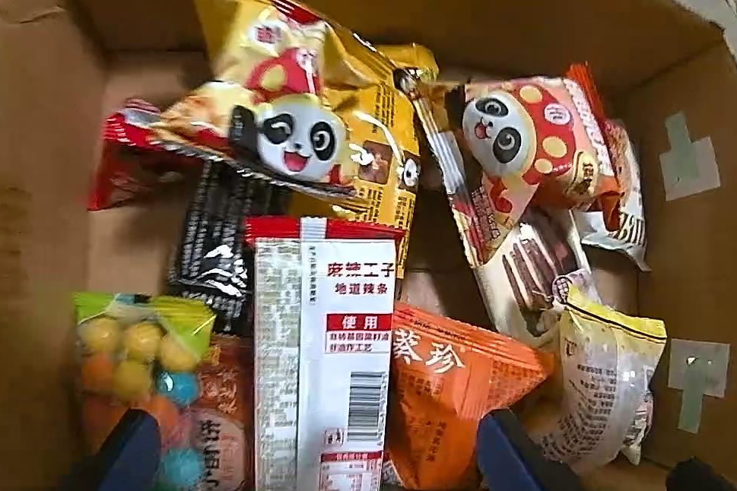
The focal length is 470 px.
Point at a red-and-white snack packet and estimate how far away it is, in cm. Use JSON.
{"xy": [322, 274], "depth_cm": 17.9}
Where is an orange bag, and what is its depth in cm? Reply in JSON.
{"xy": [454, 371], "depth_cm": 18.5}
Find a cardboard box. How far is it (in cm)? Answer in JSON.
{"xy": [90, 14], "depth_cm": 17.2}
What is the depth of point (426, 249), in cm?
23.3
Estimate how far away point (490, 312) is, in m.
0.207
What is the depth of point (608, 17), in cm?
17.0
